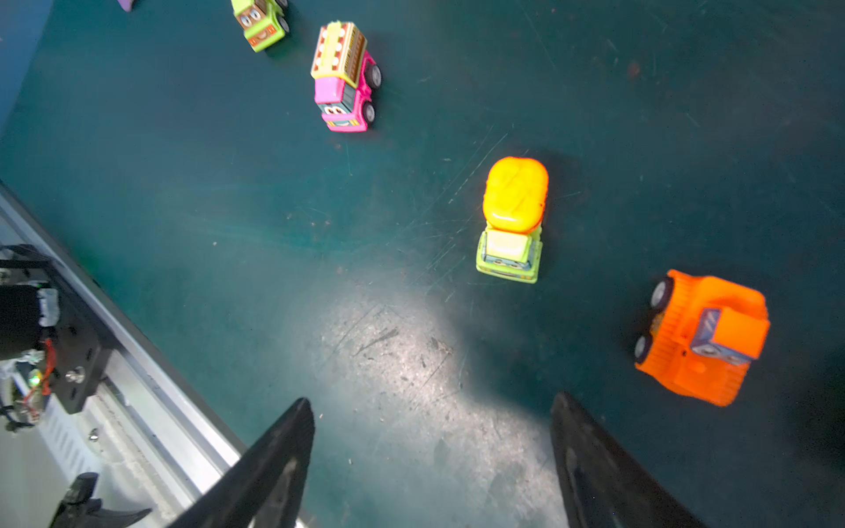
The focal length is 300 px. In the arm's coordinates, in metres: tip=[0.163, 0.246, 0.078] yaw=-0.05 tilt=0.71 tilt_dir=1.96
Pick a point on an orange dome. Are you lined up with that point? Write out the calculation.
Orange dome: at (517, 180)
Where the gripper would land if lowered straight down: (465, 364)
Gap right in the picture ≈ 0.032 m
Gap up in the picture ≈ 0.079 m
Picture right, in the arm's axes = (cos(yaw), sin(yaw)) = (cos(-0.05), sin(-0.05)) = (0.999, -0.050)
Picture up, in the arm's axes = (-sin(yaw), cos(yaw)) = (0.050, 0.999)
Move = gap right * picture right + gap up * picture up = 0.032 * (0.999, -0.050) + 0.079 * (0.050, 0.999) = (0.036, 0.077) m
Target = tip + move = (0.163, 0.246) + (0.036, 0.077) = (0.199, 0.323) m
Distance to move = sqrt(0.036^2 + 0.077^2) = 0.085 m
Lined up (within 0.02 m)? 0.085 >= 0.02, so no
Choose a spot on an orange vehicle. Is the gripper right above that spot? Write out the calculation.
Orange vehicle: at (699, 347)
Where the gripper would land if lowered straight down: (465, 364)
Gap right in the picture ≈ 0.089 m
Gap up in the picture ≈ 0.016 m
Picture right, in the arm's axes = (cos(yaw), sin(yaw)) = (cos(-0.05), sin(-0.05)) = (0.999, -0.050)
Picture up, in the arm's axes = (-sin(yaw), cos(yaw)) = (0.050, 0.999)
Move = gap right * picture right + gap up * picture up = 0.089 * (0.999, -0.050) + 0.016 * (0.050, 0.999) = (0.090, 0.012) m
Target = tip + move = (0.163, 0.246) + (0.090, 0.012) = (0.253, 0.258) m
Distance to move = sqrt(0.090^2 + 0.012^2) = 0.091 m
Lined up (within 0.02 m)? 0.091 >= 0.02, so no
